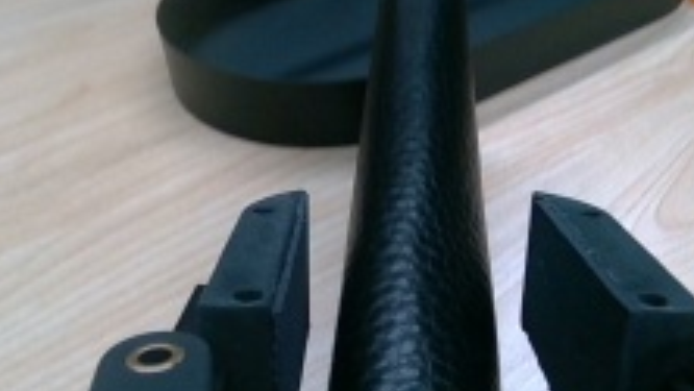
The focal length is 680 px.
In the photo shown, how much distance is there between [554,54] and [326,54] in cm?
10.5

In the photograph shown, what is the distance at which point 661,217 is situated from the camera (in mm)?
228

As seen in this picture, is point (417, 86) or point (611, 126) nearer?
point (417, 86)

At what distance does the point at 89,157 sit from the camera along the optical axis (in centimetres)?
27.2

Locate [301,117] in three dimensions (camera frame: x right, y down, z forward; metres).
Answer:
(-0.017, -0.030, 0.259)

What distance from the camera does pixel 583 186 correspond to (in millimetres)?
243

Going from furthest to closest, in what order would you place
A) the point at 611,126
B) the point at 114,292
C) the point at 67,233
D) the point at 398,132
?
the point at 611,126 → the point at 67,233 → the point at 114,292 → the point at 398,132

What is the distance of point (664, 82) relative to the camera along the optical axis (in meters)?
0.292

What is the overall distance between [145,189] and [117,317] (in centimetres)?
6.2

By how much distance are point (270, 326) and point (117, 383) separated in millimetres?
17

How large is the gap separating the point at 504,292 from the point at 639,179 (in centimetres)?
7.7

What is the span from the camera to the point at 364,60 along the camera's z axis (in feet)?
1.048

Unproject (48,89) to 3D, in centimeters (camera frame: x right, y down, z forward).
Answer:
(-13.8, -4.9, 31.6)

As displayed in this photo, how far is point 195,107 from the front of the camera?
283 mm

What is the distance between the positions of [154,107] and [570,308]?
0.245 m

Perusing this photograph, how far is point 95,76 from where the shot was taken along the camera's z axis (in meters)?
0.322

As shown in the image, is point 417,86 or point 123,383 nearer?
point 123,383

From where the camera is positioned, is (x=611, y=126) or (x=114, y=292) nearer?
(x=114, y=292)

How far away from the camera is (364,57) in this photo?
0.321 meters

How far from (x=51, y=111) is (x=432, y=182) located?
246 mm

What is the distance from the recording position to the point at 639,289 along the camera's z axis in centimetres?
7.5

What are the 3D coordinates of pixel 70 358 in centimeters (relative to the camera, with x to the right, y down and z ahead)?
(-8.0, 4.7, 19.6)

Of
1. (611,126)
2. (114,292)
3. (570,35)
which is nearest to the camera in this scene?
(114,292)
